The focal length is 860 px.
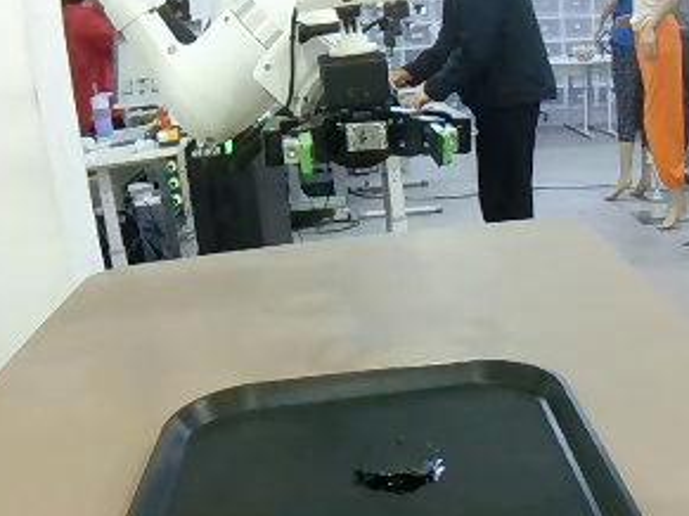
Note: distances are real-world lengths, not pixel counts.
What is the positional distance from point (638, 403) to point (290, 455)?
0.749ft

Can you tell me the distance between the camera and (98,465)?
53.0 cm

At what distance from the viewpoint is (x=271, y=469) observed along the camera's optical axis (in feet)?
1.62

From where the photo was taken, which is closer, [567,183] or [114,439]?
[114,439]

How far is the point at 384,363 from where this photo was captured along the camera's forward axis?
63.2 centimetres

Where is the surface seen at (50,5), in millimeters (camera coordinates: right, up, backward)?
(-684, 599, -1853)

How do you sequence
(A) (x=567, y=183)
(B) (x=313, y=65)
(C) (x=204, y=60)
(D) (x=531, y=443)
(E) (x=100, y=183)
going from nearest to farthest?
(D) (x=531, y=443)
(B) (x=313, y=65)
(C) (x=204, y=60)
(E) (x=100, y=183)
(A) (x=567, y=183)

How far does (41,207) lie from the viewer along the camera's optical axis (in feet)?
6.00

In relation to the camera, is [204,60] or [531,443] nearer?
[531,443]

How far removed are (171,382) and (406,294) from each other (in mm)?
240

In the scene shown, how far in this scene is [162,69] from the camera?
75.9 centimetres

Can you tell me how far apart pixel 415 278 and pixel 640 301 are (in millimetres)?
223

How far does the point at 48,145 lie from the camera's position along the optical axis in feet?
5.90

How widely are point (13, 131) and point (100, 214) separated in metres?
1.38

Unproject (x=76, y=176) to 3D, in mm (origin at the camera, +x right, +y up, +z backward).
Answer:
(-638, 204, -1958)

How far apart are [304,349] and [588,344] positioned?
0.737 ft

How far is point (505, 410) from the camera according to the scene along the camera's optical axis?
0.54 metres

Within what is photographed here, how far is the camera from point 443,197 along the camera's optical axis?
16.466ft

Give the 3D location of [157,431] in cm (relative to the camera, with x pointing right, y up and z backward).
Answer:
(-13.0, -11.8, -56.7)

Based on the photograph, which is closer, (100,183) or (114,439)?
(114,439)

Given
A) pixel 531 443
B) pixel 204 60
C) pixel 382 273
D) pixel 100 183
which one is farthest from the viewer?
pixel 100 183

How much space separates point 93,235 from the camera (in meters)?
2.05

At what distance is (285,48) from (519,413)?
14.43 inches
